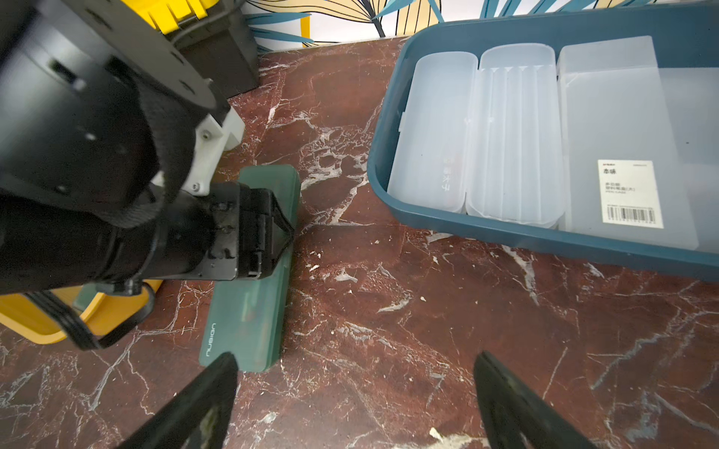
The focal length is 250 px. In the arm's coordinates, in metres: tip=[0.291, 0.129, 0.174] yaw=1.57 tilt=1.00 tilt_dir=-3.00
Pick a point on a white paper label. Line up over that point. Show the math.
White paper label: pixel (627, 183)
Where the gripper would land: (392, 371)
Gap right in the image: about 0.197 m
Gap up in the image: about 0.119 m
Image right, in the arm's axes = (cos(yaw), sin(yaw)) = (cos(1.57), sin(1.57)) = (0.001, 1.000)
Image up, in the arm's axes = (-sin(yaw), cos(yaw)) = (-1.000, 0.001)
Move = gap right * image right + gap up * image up = 0.197 * (0.001, 1.000) + 0.119 * (-1.000, 0.001) = (-0.119, 0.197) m
Goal = tip + move = (0.291, 0.129) + (-0.119, 0.197) = (0.172, 0.326) m
Distance to move = sqrt((-0.119)^2 + 0.197^2) = 0.230 m
Lined up before the move (within 0.02 m)? 0.230 >= 0.02, so no
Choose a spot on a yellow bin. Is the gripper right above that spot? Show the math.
Yellow bin: pixel (108, 311)
Where the gripper would land: (392, 371)
Gap right in the image: about -0.294 m
Gap up in the image: about 0.051 m
Image right, in the arm's axes = (cos(yaw), sin(yaw)) = (cos(1.57), sin(1.57)) = (0.001, 1.000)
Image up, in the arm's axes = (-sin(yaw), cos(yaw)) = (-1.000, 0.001)
Move = gap right * image right + gap up * image up = -0.294 * (0.001, 1.000) + 0.051 * (-1.000, 0.001) = (-0.051, -0.294) m
Goal = tip + move = (0.291, 0.129) + (-0.051, -0.294) = (0.240, -0.165) m
Distance to move = sqrt((-0.051)^2 + (-0.294)^2) = 0.298 m
Lined up (within 0.02 m)? 0.298 >= 0.02, so no
